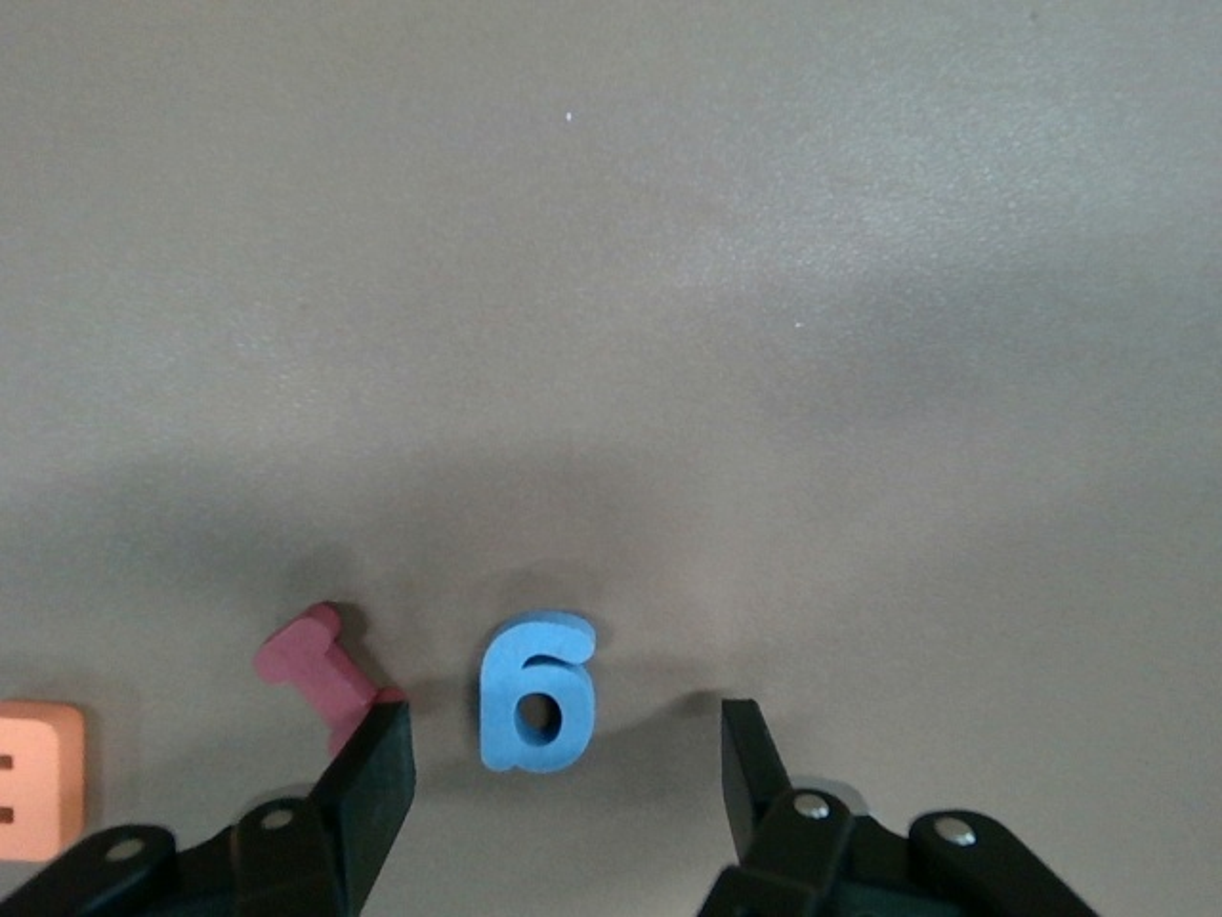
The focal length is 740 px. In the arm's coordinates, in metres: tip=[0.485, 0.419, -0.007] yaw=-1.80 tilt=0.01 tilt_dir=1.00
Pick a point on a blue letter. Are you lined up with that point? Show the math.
Blue letter: at (537, 654)
Going straight down, the gripper lands at: (566, 730)
Offset right in the picture: about -0.004 m
Offset up in the picture: about 0.022 m
Picture right, in the arm's axes = (cos(yaw), sin(yaw)) = (cos(-1.80), sin(-1.80)) = (-0.227, -0.974)
Picture up, in the arm's axes = (-sin(yaw), cos(yaw)) = (0.974, -0.227)
Move = offset right * picture right + offset up * picture up = -0.004 * (-0.227, -0.974) + 0.022 * (0.974, -0.227) = (0.022, -0.001) m
New position = tip + move = (0.485, 0.419) + (0.022, -0.001) = (0.507, 0.418) m
Distance to move = sqrt(0.022^2 + (-0.001)^2) = 0.022 m
Lined up (within 0.02 m)? 0.022 >= 0.02, so no
